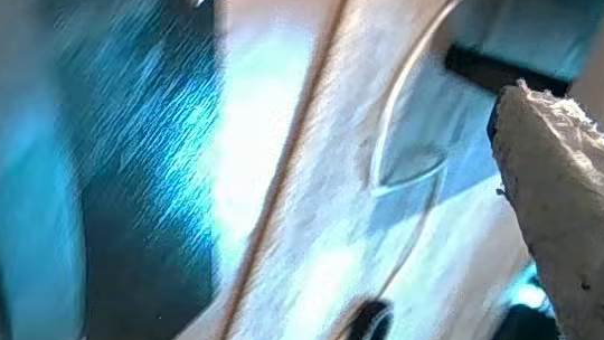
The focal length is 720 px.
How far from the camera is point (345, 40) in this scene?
0.597m

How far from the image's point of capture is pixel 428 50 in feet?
2.368

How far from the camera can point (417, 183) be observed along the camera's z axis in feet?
2.854

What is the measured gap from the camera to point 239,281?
2.127 feet

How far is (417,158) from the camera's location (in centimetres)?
83.5
